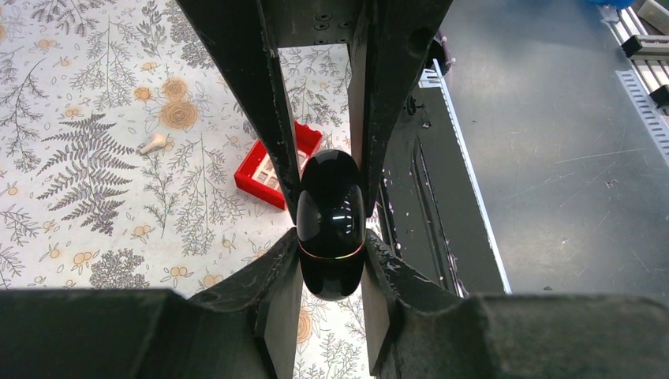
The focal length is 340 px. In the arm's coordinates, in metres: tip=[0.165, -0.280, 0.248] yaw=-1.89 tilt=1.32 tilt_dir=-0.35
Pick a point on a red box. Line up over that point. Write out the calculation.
Red box: at (249, 171)
Where the gripper would land: (331, 235)
Offset right in the picture: about -0.071 m
Offset up in the picture: about 0.145 m
Picture right, in the arm's axes = (cos(yaw), sin(yaw)) = (cos(-1.89), sin(-1.89)) = (-0.314, -0.949)
Picture up, in the arm's axes = (-sin(yaw), cos(yaw)) = (0.949, -0.314)
Move = offset right * picture right + offset up * picture up = -0.071 * (-0.314, -0.949) + 0.145 * (0.949, -0.314) = (0.160, 0.022) m
Target = tip + move = (0.165, -0.280) + (0.160, 0.022) = (0.325, -0.258) m
Length of the move = sqrt(0.160^2 + 0.022^2) = 0.162 m
Lined up before the move (within 0.02 m)? 0.162 >= 0.02, so no
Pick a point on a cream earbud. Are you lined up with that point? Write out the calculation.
Cream earbud: at (158, 141)
Where the gripper would land: (331, 235)
Offset right in the picture: about -0.179 m
Offset up in the picture: about 0.174 m
Picture right, in the arm's axes = (cos(yaw), sin(yaw)) = (cos(-1.89), sin(-1.89)) = (-0.314, -0.949)
Picture up, in the arm's axes = (-sin(yaw), cos(yaw)) = (0.949, -0.314)
Move = offset right * picture right + offset up * picture up = -0.179 * (-0.314, -0.949) + 0.174 * (0.949, -0.314) = (0.221, 0.115) m
Target = tip + move = (0.165, -0.280) + (0.221, 0.115) = (0.386, -0.165) m
Length of the move = sqrt(0.221^2 + 0.115^2) = 0.249 m
Lined up (within 0.02 m)? 0.249 >= 0.02, so no
